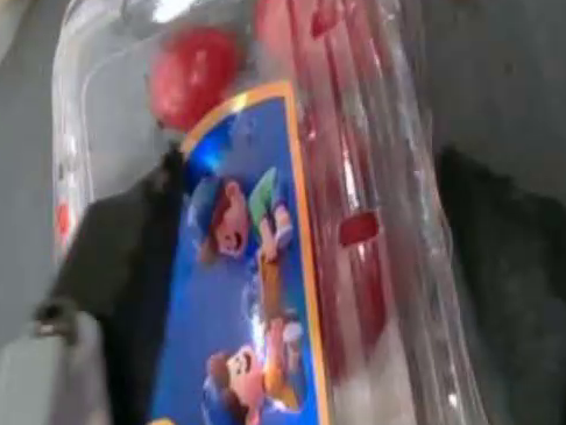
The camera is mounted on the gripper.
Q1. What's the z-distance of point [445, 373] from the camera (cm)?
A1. About 11.9 cm from the camera.

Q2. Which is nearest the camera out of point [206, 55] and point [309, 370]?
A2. That's point [309, 370].

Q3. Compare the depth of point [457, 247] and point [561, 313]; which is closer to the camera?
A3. Point [561, 313], by the look of it.

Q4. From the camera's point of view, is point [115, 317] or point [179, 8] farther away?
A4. My answer is point [179, 8].

